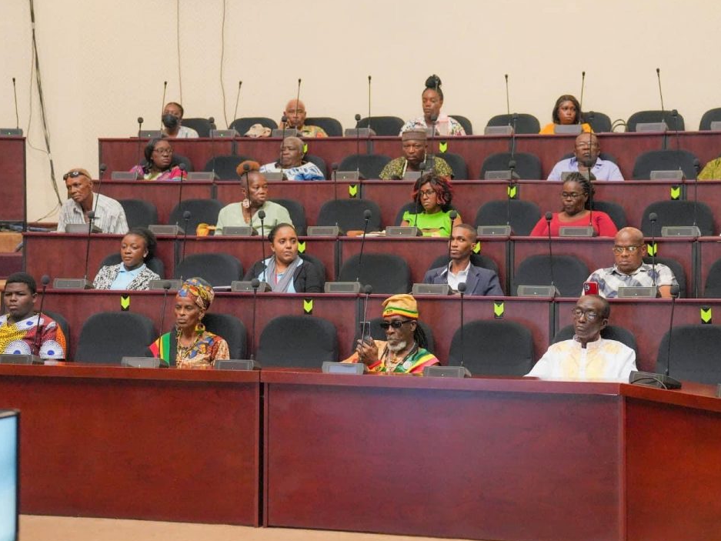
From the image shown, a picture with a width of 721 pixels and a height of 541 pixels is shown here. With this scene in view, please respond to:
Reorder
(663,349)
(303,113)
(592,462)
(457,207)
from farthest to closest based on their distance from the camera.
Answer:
(303,113)
(457,207)
(663,349)
(592,462)

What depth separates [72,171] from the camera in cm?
669

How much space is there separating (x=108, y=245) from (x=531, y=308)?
2.48m

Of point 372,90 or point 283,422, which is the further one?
point 372,90

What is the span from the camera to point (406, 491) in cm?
390

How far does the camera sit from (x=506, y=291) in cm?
578

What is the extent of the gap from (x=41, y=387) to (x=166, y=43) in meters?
6.35

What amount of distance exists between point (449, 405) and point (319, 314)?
143 centimetres

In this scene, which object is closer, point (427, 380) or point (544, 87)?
point (427, 380)

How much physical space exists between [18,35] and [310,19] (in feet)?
8.36

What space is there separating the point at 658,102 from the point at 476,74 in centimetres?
154

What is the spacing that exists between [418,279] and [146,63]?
5104 mm

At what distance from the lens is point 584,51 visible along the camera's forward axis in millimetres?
9352

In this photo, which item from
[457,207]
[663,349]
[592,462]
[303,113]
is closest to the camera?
[592,462]

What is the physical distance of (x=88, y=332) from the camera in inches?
203

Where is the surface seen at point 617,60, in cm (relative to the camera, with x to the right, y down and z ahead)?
(214, -175, 928)

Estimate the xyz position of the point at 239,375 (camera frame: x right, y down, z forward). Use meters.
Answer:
(-0.44, 0.38, 4.04)

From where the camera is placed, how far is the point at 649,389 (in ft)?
11.8

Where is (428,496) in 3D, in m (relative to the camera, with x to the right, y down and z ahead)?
(0.24, 0.79, 3.88)

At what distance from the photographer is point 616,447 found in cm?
372

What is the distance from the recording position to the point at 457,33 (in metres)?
9.61

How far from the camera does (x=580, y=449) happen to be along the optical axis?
12.3ft
